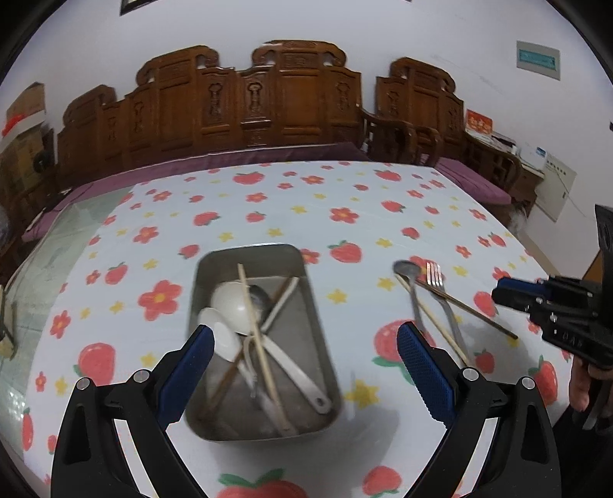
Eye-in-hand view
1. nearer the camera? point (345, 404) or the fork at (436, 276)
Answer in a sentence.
Measured from the camera, the closer of point (345, 404) and the fork at (436, 276) is point (345, 404).
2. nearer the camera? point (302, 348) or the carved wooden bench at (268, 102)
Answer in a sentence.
Measured from the camera, the closer of point (302, 348) and the carved wooden bench at (268, 102) is point (302, 348).
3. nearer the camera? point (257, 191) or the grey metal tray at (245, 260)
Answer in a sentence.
Measured from the camera, the closer of point (257, 191) and the grey metal tray at (245, 260) is the grey metal tray at (245, 260).
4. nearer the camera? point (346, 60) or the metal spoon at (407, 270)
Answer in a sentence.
Measured from the camera, the closer of point (346, 60) and the metal spoon at (407, 270) is the metal spoon at (407, 270).
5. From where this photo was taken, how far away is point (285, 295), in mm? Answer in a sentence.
The estimated depth of point (285, 295) from the camera is 275 mm.
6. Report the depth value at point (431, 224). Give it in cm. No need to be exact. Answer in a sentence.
The distance from the camera to point (431, 224) is 44 cm.
